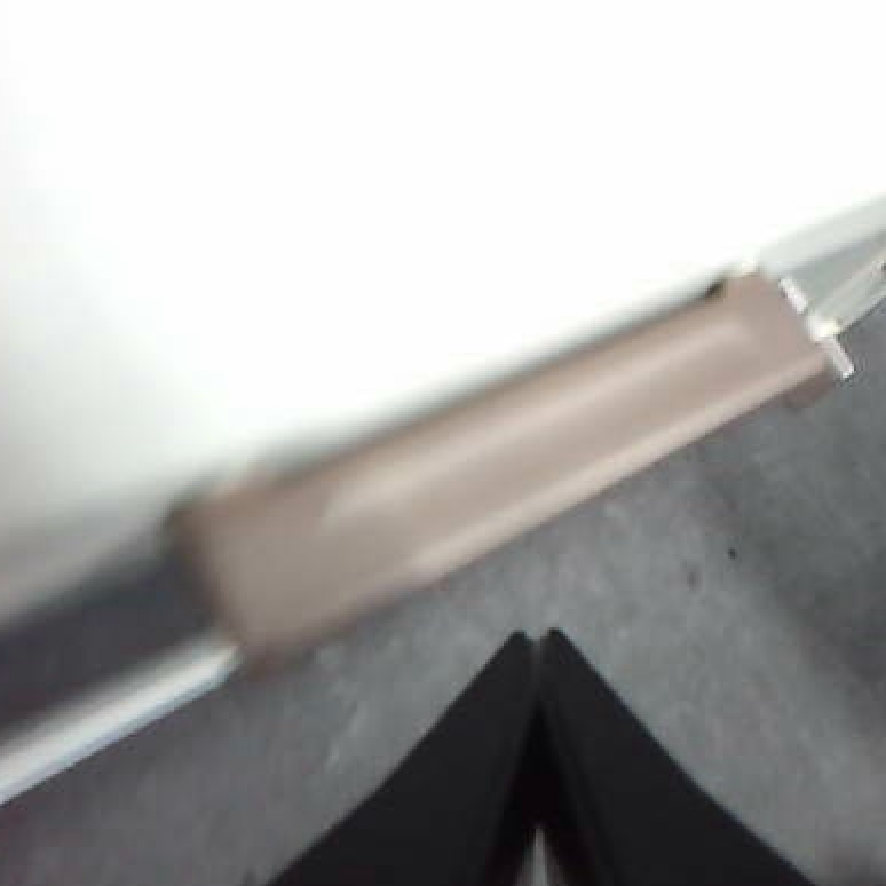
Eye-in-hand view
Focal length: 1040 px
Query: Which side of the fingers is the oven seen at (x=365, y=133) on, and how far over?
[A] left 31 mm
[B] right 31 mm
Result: [A]
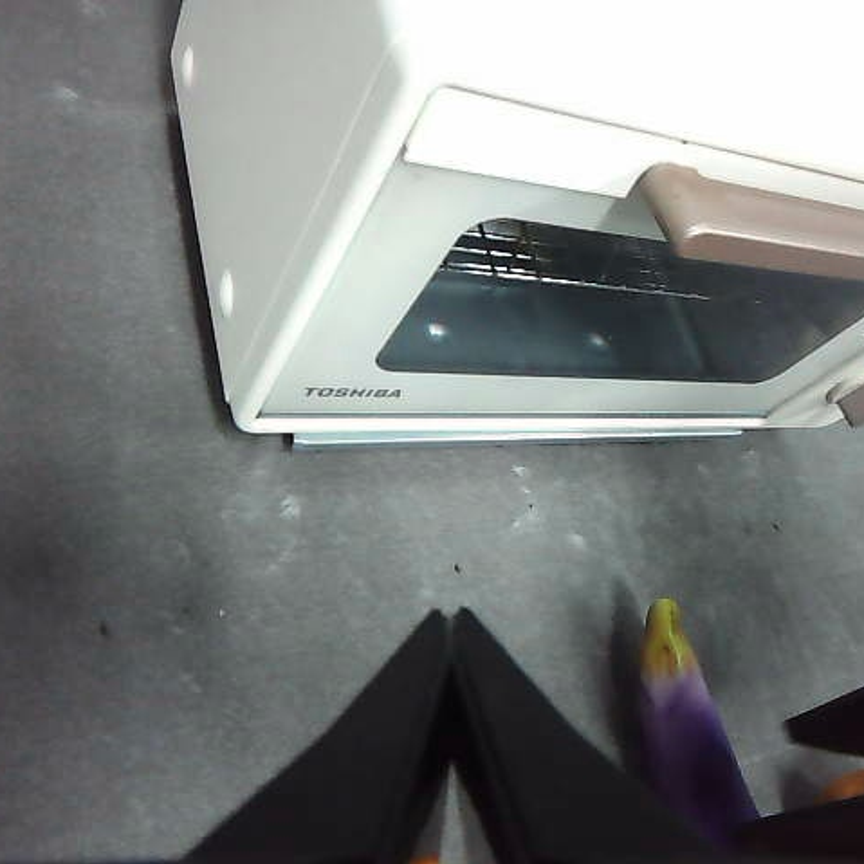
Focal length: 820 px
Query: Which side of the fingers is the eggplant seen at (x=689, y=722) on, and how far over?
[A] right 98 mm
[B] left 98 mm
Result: [A]
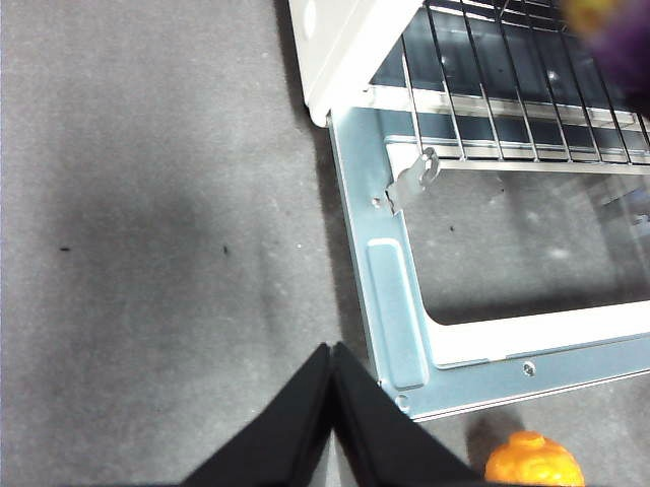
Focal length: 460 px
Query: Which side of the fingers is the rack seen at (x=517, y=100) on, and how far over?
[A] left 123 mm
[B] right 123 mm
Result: [B]
